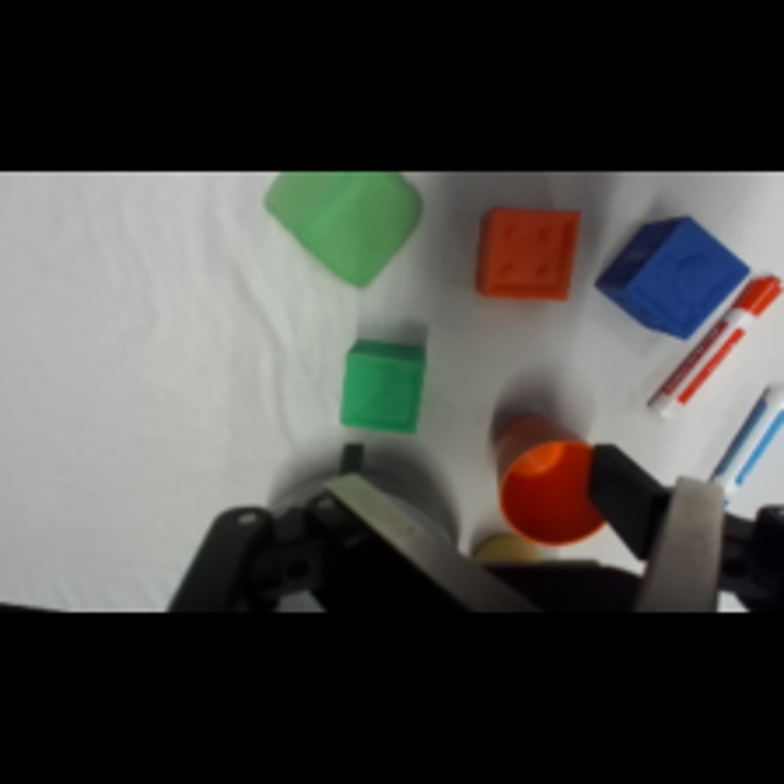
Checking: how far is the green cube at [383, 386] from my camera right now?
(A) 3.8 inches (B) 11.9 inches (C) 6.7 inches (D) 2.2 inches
B
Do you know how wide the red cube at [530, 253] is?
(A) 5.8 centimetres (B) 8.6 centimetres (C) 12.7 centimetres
A
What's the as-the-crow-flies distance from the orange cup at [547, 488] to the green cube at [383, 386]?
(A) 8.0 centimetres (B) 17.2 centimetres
B
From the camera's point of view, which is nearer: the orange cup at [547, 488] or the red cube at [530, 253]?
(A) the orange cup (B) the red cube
B
